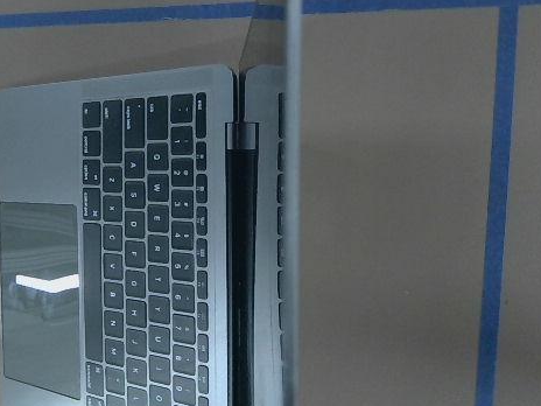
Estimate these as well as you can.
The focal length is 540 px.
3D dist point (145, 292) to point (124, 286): 1.8 cm
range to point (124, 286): 36.2 cm
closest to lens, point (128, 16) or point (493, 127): point (493, 127)
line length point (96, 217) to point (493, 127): 26.2 cm
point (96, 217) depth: 37.2 cm
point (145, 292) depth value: 35.4 cm
